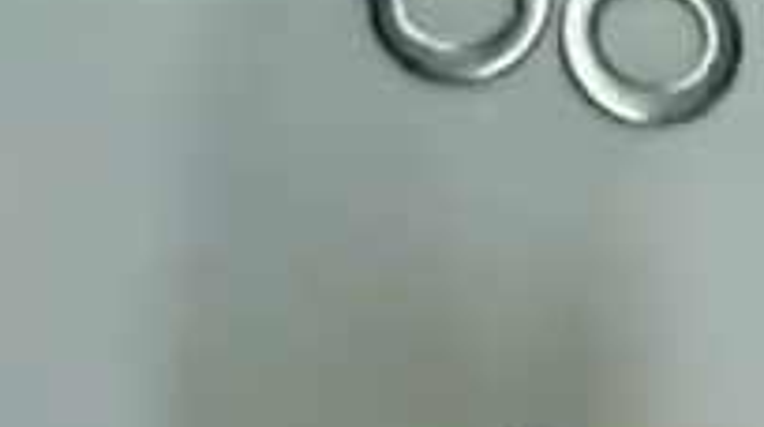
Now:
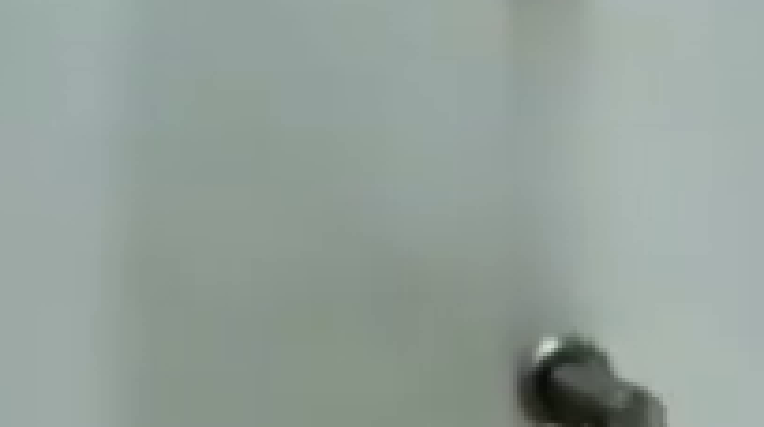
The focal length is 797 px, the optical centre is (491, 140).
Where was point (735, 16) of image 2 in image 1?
out of view
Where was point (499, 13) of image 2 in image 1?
out of view
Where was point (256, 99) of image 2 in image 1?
[539, 346]
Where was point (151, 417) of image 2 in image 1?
out of view
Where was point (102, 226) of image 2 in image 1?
out of view
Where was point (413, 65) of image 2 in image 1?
[724, 310]
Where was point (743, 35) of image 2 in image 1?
out of view
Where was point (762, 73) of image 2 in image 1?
out of view
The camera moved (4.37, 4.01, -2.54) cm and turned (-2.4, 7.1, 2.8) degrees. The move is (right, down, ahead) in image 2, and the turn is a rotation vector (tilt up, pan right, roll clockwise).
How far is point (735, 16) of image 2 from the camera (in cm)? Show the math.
Match in image 1: out of view, so can't triangulate
Depth by eye ≈ 18.4 cm
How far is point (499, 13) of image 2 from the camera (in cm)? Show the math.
Match in image 1: out of view, so can't triangulate
Depth by eye ≈ 17.7 cm
